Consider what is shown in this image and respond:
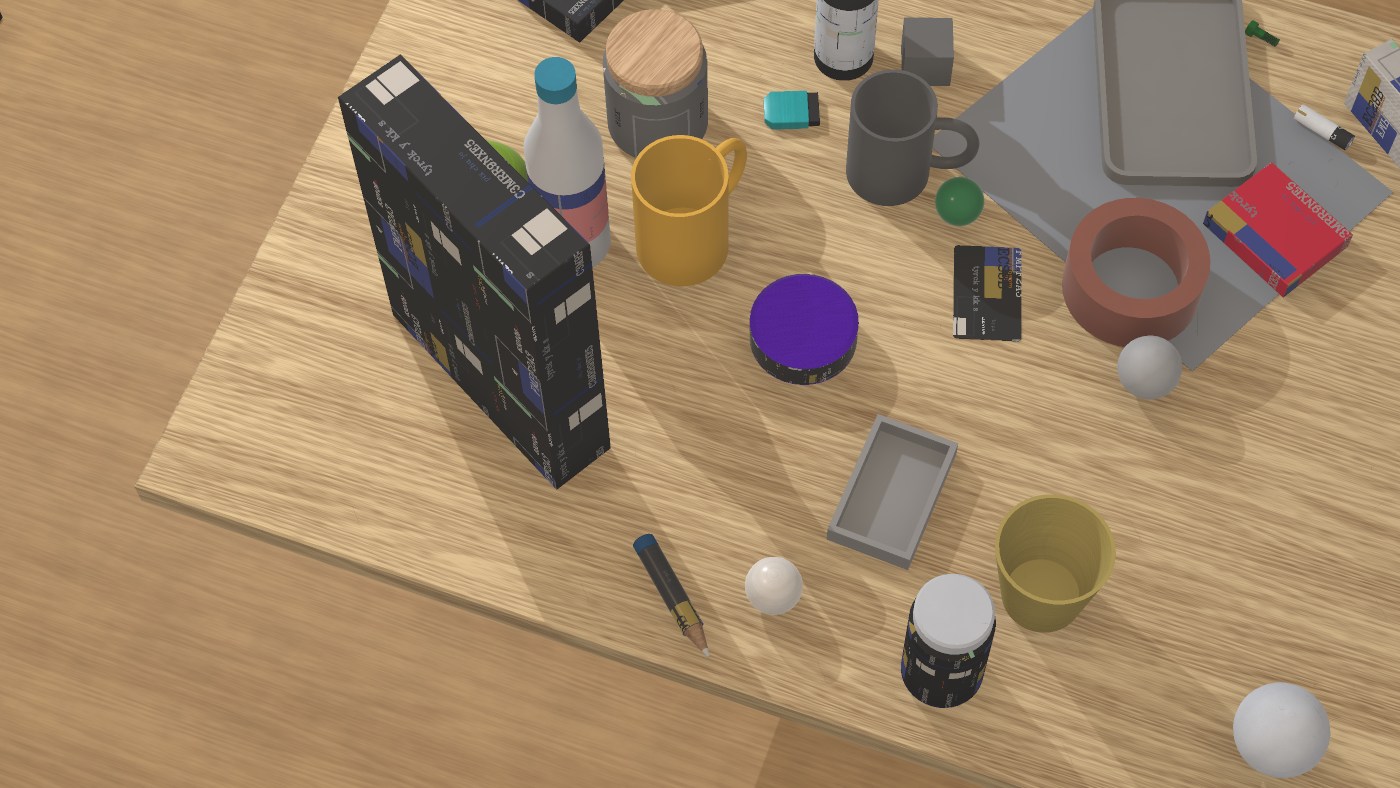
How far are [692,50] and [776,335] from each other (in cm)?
23.9

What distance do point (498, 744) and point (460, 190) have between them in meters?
0.95

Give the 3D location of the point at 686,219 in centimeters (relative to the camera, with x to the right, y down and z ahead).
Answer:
(-1.0, -13.3, 182.8)

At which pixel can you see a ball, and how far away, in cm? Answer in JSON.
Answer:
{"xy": [773, 585], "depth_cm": 175.0}

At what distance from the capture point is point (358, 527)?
1.82 meters

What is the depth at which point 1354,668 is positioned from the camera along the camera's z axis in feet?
5.77

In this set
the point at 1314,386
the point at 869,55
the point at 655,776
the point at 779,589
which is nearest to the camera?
the point at 779,589

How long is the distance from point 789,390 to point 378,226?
0.35m

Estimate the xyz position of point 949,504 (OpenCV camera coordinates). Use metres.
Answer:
(0.190, 0.084, 1.824)

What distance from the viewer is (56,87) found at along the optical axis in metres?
2.80

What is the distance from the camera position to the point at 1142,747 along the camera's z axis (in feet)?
5.68

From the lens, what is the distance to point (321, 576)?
2506mm

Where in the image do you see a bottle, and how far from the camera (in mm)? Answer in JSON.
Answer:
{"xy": [568, 156], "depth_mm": 1789}

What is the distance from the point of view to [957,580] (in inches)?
65.62

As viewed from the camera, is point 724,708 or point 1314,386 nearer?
point 1314,386

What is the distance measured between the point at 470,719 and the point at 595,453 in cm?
67.7

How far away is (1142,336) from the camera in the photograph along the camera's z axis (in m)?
1.87

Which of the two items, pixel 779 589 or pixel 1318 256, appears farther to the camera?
pixel 1318 256

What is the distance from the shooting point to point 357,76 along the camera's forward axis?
201.6cm
